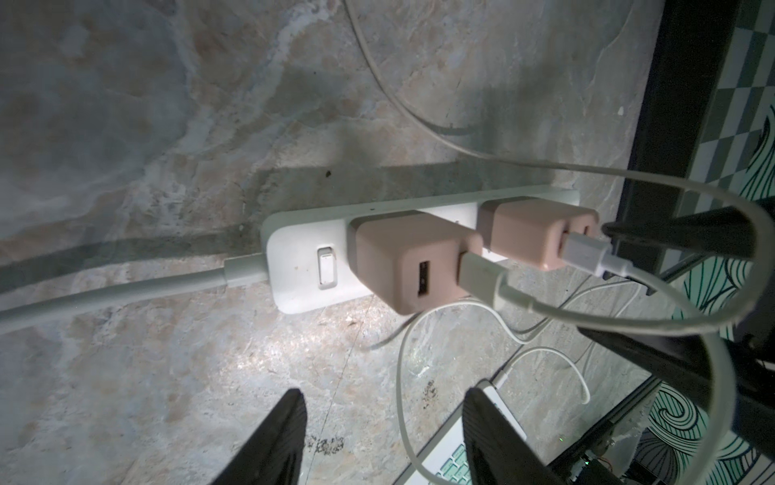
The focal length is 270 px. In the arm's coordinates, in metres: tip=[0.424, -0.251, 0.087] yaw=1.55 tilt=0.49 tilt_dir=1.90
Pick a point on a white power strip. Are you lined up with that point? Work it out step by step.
White power strip: at (313, 280)
Spot straight below the gripper: (325, 302)
Offset right in the image ≈ -0.012 m
Offset up in the image ≈ 0.029 m
Image right, in the arm's axes = (cos(yaw), sin(yaw)) = (cos(1.55), sin(1.55)) = (0.021, 1.000)
Image up, in the arm's axes = (-sin(yaw), cos(yaw)) = (-1.000, 0.021)
Move = offset right × image right + offset up × image up = -0.012 × (0.021, 1.000) + 0.029 × (-1.000, 0.021) = (-0.029, -0.011) m
Goal = tip + move = (0.424, -0.251) + (-0.029, -0.011) = (0.395, -0.262) m
Length of the move = √((-0.029)² + (-0.011)²) = 0.031 m
Lined up (within 0.02 m)? 0.031 ≥ 0.02, so no
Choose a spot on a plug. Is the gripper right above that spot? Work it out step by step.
Plug: at (405, 248)
Spot straight below the gripper: (325, 302)
Offset right in the image ≈ 0.012 m
Offset up in the image ≈ 0.048 m
Image right, in the arm's axes = (cos(yaw), sin(yaw)) = (cos(1.55), sin(1.55)) = (0.021, 1.000)
Image up, in the arm's axes = (-sin(yaw), cos(yaw)) = (-1.000, 0.021)
Move = offset right × image right + offset up × image up = 0.012 × (0.021, 1.000) + 0.048 × (-1.000, 0.021) = (-0.048, 0.013) m
Goal = tip + move = (0.424, -0.251) + (-0.048, 0.013) = (0.376, -0.238) m
Length of the move = √((-0.048)² + 0.013²) = 0.050 m
Lined up (within 0.02 m)? 0.050 ≥ 0.02, so no
